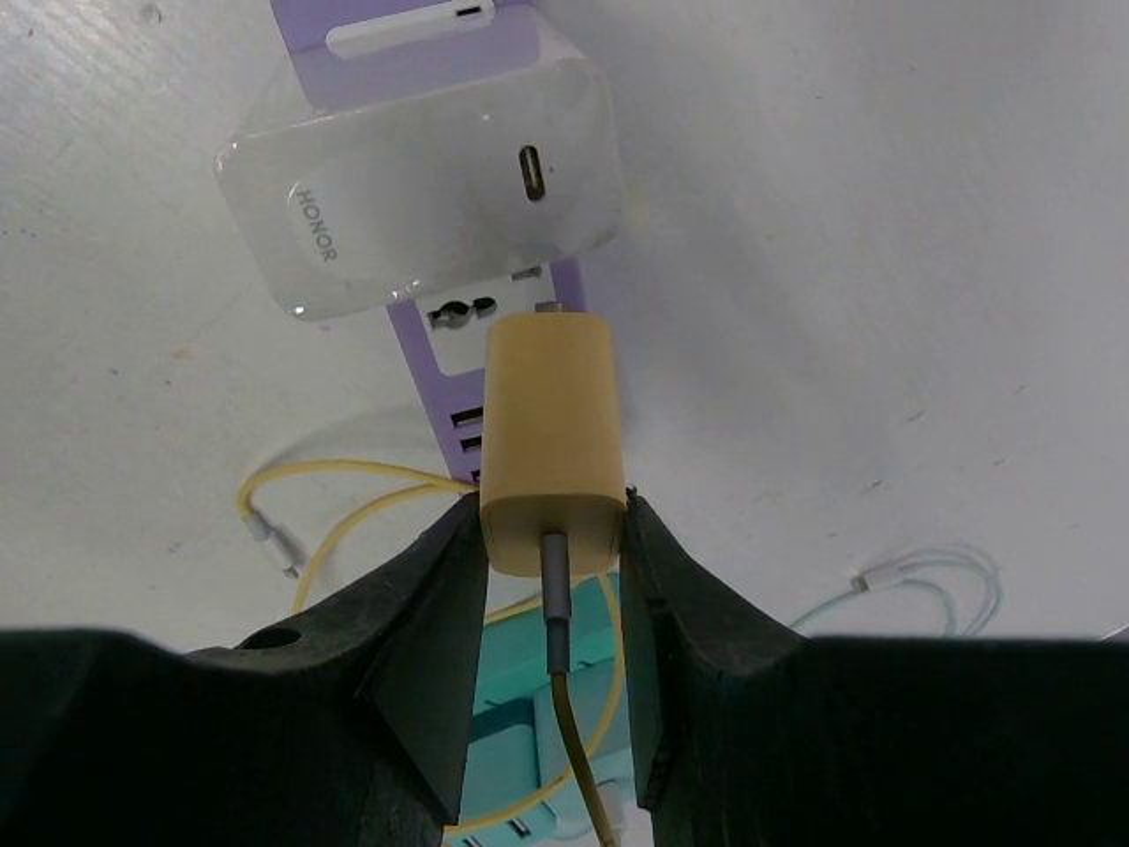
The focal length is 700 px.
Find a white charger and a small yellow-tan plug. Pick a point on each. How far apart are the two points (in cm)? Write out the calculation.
White charger: at (436, 157), depth ≈ 9.4 cm
Small yellow-tan plug: at (554, 431), depth ≈ 13.1 cm
Difference across the image ≈ 4.1 cm
Depth difference = 13.1 - 9.4 = 3.7 cm
Straight-line distance = √(difference across the image² + depth difference²) = √(4.1² + 3.7²) = 5.5 cm
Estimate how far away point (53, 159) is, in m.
0.158
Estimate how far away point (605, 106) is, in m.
0.095
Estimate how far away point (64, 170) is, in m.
0.160
